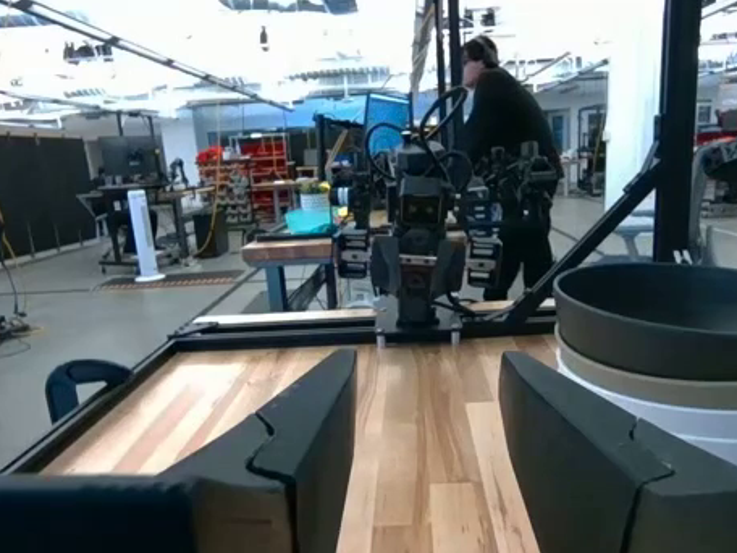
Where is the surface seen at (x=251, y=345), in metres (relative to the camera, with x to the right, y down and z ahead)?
(-0.175, 0.104, 0.793)

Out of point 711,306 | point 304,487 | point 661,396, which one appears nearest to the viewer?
point 304,487

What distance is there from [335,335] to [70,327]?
156.67 inches

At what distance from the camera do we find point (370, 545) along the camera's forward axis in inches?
14.37

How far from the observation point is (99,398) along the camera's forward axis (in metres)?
0.618

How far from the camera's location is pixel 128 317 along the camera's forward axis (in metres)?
4.232

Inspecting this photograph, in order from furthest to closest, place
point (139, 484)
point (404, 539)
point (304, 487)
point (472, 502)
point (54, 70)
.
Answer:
point (54, 70)
point (472, 502)
point (404, 539)
point (304, 487)
point (139, 484)

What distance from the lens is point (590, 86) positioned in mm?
4852

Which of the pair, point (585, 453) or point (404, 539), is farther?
point (404, 539)

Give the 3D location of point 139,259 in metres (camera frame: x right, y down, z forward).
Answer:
(-2.315, -0.169, 5.401)

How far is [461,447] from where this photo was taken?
47.9 cm

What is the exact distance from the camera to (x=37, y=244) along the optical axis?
5.276 metres

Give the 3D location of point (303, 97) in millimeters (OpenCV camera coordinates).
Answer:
(-666, -1833, 5439)

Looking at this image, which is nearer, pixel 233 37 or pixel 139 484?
pixel 139 484

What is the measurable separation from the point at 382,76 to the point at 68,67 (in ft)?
10.093

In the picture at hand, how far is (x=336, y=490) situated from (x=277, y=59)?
575.4 centimetres

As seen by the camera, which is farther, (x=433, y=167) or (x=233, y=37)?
(x=233, y=37)

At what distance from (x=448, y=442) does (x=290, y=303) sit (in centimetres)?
164.3

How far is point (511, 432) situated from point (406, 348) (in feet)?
2.112

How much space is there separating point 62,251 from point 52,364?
275.2cm

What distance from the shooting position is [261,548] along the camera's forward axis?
47 millimetres

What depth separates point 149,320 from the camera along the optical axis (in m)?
4.089

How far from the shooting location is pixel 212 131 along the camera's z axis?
5.667 meters
